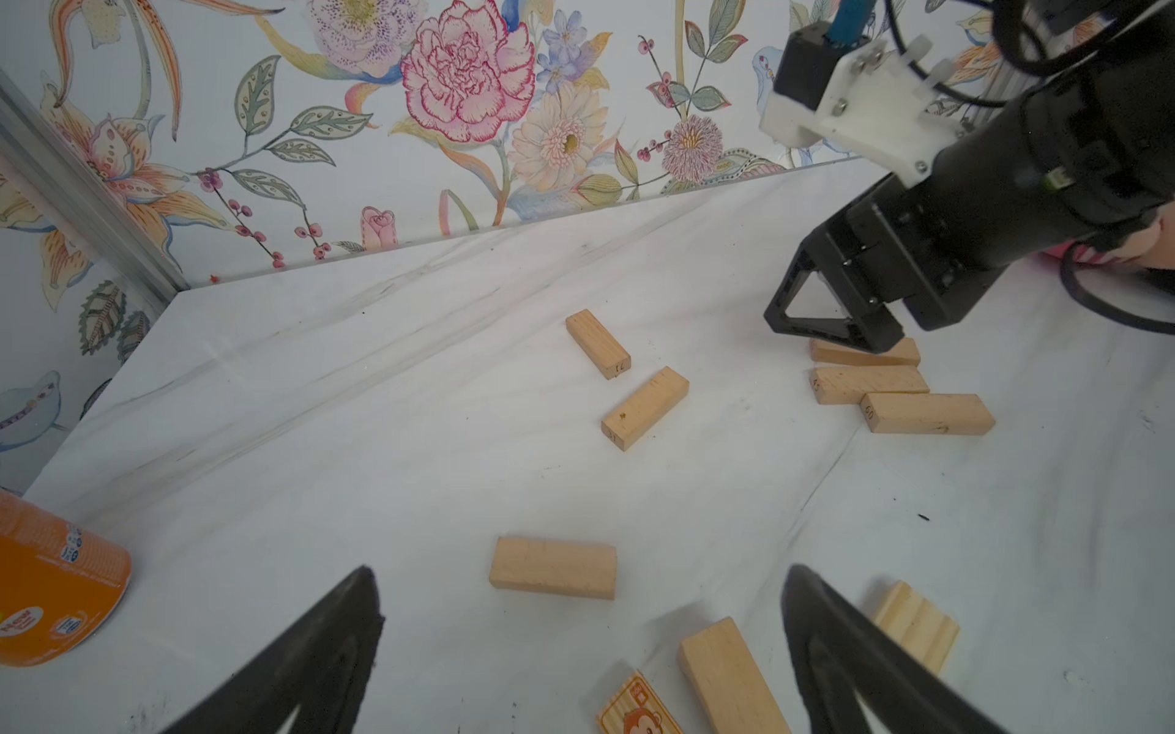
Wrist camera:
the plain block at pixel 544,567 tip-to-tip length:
7.4 centimetres
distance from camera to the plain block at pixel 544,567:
24.7 centimetres
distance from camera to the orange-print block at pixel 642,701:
20.0 centimetres
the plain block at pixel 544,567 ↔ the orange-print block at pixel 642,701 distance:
8.0 centimetres
